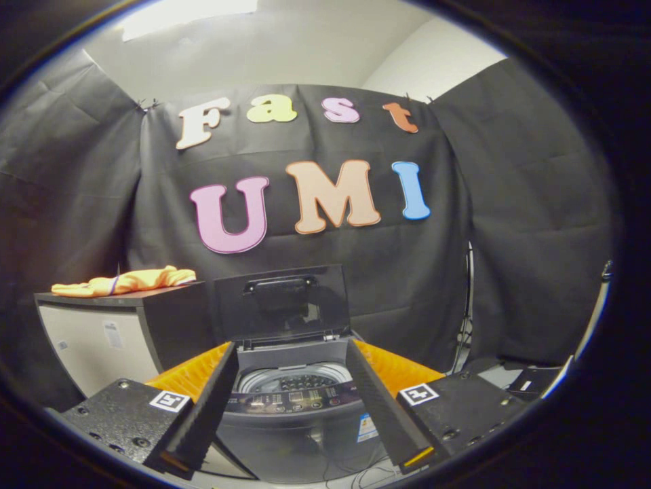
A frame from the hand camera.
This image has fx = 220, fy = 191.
Input: Judge whether the spot at pixel column 356, row 141 lies more than 57 cm away from the camera. True or false?
Output: True
Input: Tell me the distance from the camera to the spot at pixel column 306, row 246. A rough figure will do.
Output: 80 cm
Input: Compared with the spot at pixel column 439, row 357, is the spot at pixel column 218, row 229 closer to the camera? True or false?
Output: True
Input: What is the Euclidean distance between the spot at pixel column 218, row 229 and the spot at pixel column 439, row 357? A rough figure will do.
Output: 125 cm
Input: Is the distance from the camera to the spot at pixel column 175, row 115 smaller than the distance from the camera to the spot at pixel column 180, row 399? True or false?
Output: False
Input: Could you estimate how far the spot at pixel column 319, row 334 is from the camera? A rough figure will do.
Output: 55 cm
Input: If you stretched a string from the spot at pixel column 306, row 246 straight to the spot at pixel column 319, row 334, how long would it be? A rough figure will do.
Output: 37 cm
